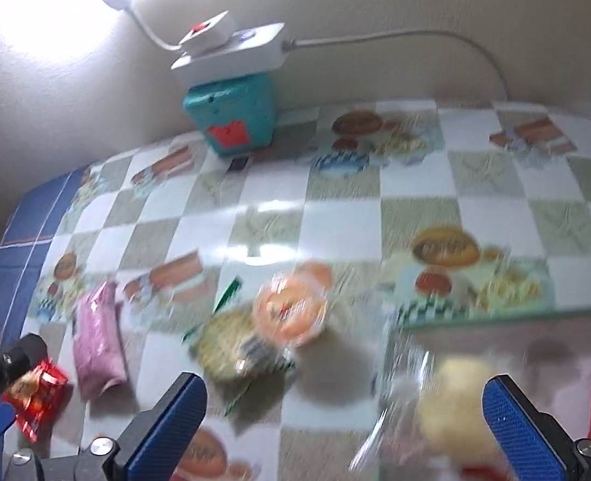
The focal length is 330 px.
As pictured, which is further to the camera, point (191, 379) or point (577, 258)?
point (577, 258)

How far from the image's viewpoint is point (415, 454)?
0.447 ft

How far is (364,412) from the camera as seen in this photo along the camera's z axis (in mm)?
183

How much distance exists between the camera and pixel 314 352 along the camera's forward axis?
0.215 m

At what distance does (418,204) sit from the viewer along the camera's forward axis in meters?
0.259

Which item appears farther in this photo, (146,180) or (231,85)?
(146,180)

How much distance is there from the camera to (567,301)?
0.178m

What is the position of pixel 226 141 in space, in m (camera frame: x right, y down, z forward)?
(-0.075, -0.106, 0.342)

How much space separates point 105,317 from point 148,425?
0.221 m

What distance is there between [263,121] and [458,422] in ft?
1.014

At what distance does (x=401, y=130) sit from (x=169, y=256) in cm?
25.7

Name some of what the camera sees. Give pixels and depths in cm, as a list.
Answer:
- tray (553,322): 16.2 cm
- counter (444,177): 26.8 cm

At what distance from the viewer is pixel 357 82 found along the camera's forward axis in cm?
33.6

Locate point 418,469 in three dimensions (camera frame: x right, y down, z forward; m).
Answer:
(0.069, 0.133, 0.152)

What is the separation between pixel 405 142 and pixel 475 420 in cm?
25.5

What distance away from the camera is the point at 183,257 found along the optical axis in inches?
11.59

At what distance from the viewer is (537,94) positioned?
290 mm

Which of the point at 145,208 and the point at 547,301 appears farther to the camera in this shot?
the point at 145,208
